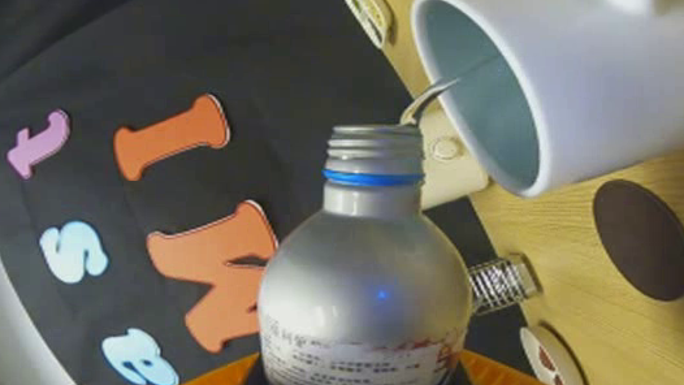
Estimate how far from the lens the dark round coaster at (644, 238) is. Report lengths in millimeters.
Roughly 199 mm.
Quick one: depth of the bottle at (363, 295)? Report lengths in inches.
That's 4 in.
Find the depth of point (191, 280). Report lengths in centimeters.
88 cm from the camera.
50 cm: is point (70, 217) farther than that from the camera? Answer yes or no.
Yes
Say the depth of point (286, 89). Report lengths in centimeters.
About 84 cm.
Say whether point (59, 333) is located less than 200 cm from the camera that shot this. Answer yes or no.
Yes
